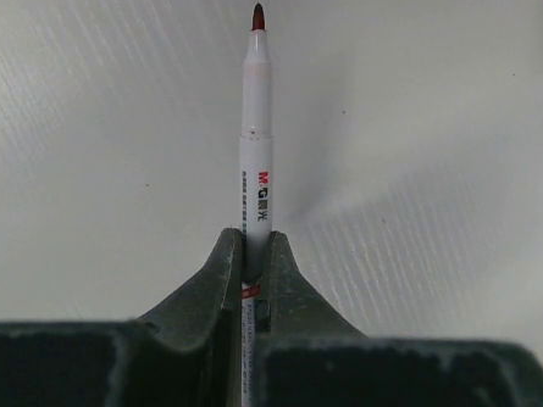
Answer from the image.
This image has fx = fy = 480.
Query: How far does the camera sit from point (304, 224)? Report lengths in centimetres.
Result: I'd say 20.0 centimetres.
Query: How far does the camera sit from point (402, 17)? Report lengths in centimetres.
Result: I'd say 19.0 centimetres.
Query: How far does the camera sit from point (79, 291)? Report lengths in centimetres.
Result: I'd say 19.3 centimetres.
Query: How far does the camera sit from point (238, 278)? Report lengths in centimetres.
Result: I'd say 10.7 centimetres.
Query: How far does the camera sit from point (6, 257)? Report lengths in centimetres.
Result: I'd say 18.6 centimetres.
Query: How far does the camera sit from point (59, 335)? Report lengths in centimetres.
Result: I'd say 3.5 centimetres.
